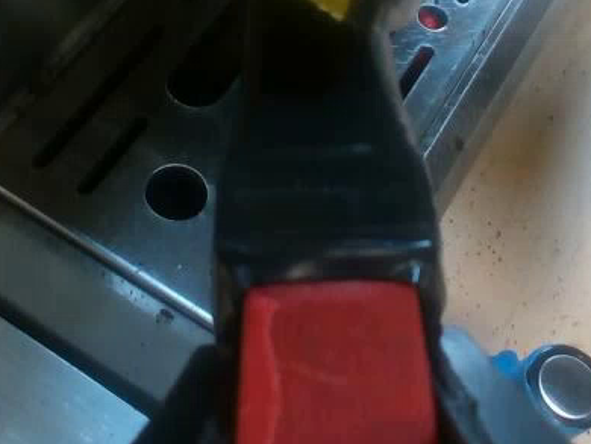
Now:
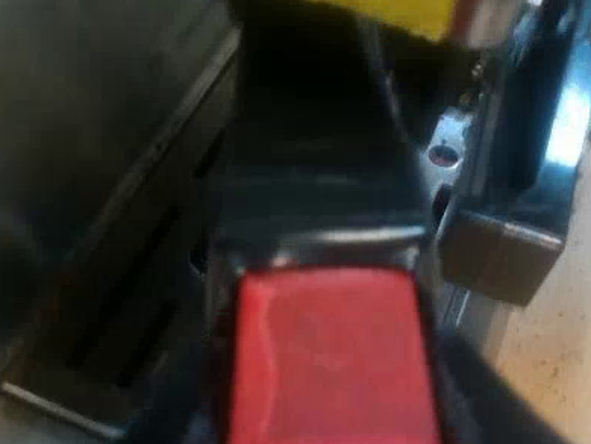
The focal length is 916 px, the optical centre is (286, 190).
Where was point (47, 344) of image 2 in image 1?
[19, 141]
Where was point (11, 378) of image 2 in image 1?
out of view
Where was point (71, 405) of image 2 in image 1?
[34, 202]
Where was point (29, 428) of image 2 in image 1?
out of view
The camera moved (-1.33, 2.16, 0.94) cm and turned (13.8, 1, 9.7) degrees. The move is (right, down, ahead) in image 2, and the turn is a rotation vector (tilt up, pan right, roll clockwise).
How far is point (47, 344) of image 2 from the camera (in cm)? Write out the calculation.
In image 1: (19, 141)
Lens distortion: small
With the camera's turn undone = (19, 141) rotated by (-13.8, -1, -9.7) degrees = (10, 412)
Disparity in y = 412 - 344 = 68 px
Pixels from centre = 412 - 190 = 222 px
Depth = (focal length * move down - pixels from centre * move ahead) / disparity = (916 * 2.16 - 222 * 0.94) / 68 = (1978.56 - 208.68) / 68 = 1769.88 / 68 = 26.0 cm
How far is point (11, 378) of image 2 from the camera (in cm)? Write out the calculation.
In image 1: out of view, so can't triangulate
Estimated depth: about 25.1 cm
